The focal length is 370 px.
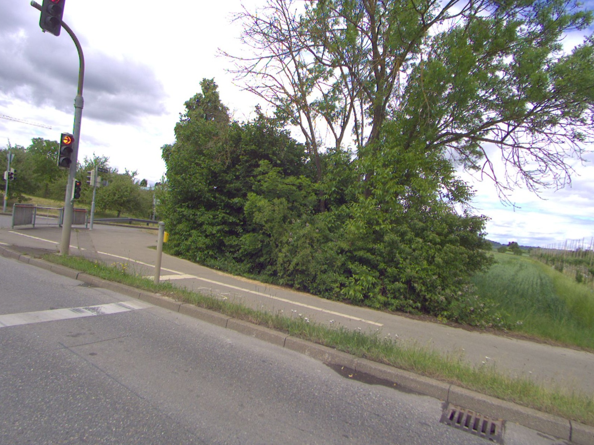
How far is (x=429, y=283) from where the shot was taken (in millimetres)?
9728

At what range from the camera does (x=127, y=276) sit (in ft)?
26.2

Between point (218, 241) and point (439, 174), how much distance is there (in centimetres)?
805

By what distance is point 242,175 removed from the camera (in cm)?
1311

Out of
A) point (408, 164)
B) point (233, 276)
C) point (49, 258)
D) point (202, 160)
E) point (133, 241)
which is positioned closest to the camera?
point (49, 258)

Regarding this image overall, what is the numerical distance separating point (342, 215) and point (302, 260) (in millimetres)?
3178

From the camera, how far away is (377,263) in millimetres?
10454

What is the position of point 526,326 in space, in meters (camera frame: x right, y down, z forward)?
(5.99, 2.62, 9.65)

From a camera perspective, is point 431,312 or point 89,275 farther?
point 431,312

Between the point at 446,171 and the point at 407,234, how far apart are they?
3.39 metres

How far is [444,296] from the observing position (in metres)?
9.76

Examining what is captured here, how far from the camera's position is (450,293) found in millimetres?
9655

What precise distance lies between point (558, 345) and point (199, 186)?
11364 mm

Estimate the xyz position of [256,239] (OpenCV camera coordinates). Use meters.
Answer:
(-1.32, 0.53, 11.78)

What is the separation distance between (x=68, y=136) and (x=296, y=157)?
27.5 ft

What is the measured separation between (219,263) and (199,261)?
46.9 inches

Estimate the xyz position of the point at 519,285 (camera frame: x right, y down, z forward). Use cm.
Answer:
(1199, 328, 2004)

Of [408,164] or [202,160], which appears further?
[202,160]

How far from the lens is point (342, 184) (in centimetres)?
1378

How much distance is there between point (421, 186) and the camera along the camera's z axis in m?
10.5

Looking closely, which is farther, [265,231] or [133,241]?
[133,241]

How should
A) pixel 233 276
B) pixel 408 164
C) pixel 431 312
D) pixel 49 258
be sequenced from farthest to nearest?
pixel 408 164, pixel 233 276, pixel 431 312, pixel 49 258

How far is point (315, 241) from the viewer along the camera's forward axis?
10.5m
